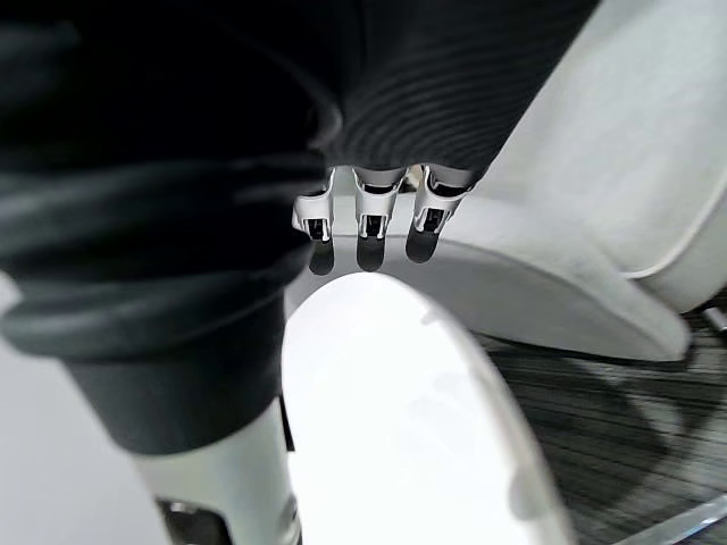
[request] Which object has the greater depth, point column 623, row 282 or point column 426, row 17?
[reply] Point column 623, row 282.
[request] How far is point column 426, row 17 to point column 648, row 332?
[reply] 44.0 centimetres.
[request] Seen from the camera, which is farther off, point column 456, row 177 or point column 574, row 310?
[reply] Point column 574, row 310.
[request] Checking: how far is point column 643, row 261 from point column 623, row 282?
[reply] 2.4 centimetres.
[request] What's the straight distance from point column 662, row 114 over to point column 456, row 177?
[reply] 31.8 centimetres.
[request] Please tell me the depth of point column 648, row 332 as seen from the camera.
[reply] 35.7 centimetres.
